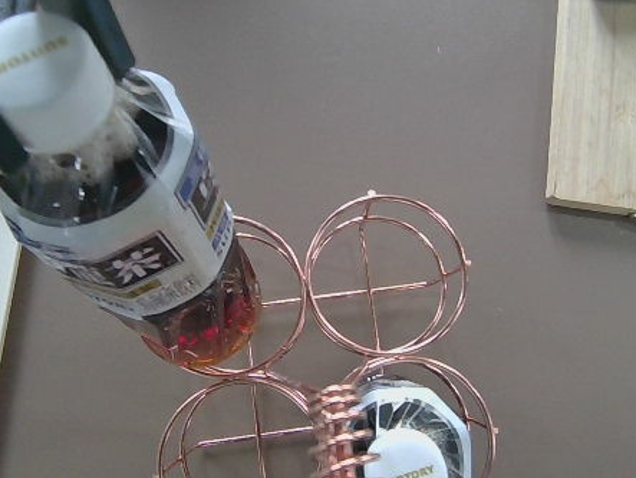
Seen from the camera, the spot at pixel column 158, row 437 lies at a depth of 45 cm.
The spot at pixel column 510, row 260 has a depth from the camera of 48 cm.
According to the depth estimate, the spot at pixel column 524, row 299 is 48 cm from the camera.
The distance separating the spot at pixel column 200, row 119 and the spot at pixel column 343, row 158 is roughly 11 cm.
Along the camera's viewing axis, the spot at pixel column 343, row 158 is 50 cm out.
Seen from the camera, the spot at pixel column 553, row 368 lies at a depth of 47 cm.
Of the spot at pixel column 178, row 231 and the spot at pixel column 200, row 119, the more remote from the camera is the spot at pixel column 200, row 119.
